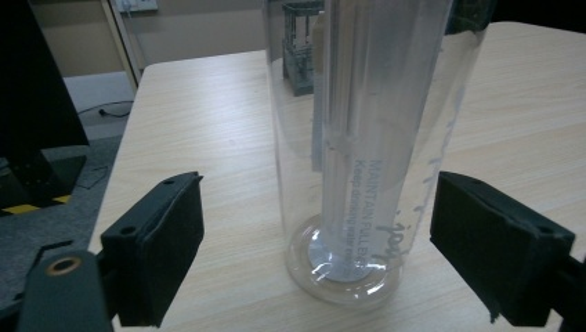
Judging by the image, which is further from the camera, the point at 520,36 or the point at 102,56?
the point at 102,56

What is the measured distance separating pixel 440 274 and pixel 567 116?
0.280 meters

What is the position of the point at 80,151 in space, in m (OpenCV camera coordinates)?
(-1.084, -0.076, 1.520)

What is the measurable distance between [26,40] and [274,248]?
1451 mm

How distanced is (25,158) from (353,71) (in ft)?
5.068

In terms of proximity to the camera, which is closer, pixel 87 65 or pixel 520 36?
pixel 520 36

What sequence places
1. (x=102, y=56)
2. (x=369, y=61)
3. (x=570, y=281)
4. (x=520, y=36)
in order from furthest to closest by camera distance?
1. (x=102, y=56)
2. (x=520, y=36)
3. (x=369, y=61)
4. (x=570, y=281)

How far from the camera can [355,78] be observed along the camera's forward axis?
3.69 inches

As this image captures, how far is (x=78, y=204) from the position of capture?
1.186 metres

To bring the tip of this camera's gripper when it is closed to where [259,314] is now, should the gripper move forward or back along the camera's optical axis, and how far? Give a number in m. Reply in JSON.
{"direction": "forward", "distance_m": 0.039}

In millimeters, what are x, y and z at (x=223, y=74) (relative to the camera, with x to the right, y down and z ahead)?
(-108, -142, 460)

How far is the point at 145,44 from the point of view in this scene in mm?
1499

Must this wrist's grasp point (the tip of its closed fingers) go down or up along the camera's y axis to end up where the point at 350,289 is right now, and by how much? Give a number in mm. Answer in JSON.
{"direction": "down", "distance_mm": 56}

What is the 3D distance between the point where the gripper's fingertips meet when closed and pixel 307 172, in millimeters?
11

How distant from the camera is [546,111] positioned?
12.91 inches

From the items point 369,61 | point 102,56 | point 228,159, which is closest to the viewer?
point 369,61

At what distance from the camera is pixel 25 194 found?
3.974ft

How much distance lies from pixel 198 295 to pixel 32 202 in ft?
4.629

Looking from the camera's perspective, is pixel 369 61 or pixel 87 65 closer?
pixel 369 61

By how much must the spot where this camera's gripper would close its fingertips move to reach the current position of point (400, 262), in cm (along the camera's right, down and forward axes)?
(4.6, 4.2, 4.1)

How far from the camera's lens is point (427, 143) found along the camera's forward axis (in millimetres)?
109

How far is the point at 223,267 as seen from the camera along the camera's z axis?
0.177 meters

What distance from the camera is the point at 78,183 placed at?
50.97 inches

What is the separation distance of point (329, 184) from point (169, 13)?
5.392 ft

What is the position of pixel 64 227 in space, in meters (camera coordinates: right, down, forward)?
(-0.836, 0.224, 1.087)

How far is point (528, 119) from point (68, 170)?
63.91 inches

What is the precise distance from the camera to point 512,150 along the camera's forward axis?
269 mm
